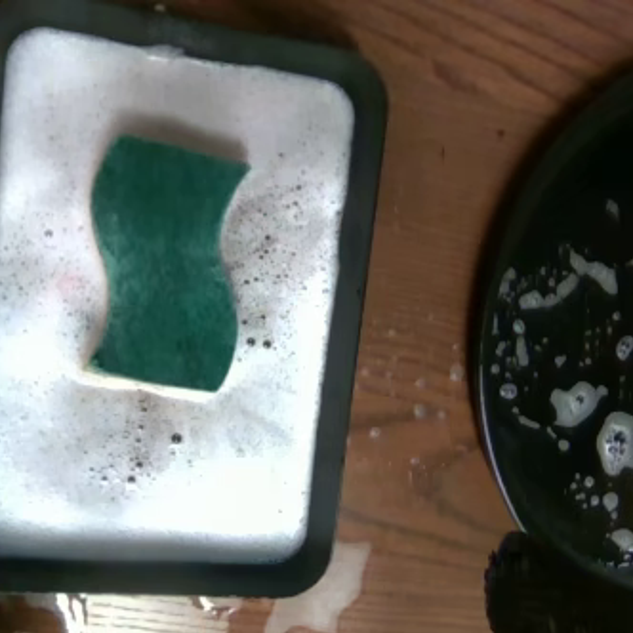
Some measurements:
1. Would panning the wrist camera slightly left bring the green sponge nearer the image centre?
yes
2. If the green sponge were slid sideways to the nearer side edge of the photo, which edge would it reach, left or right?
left
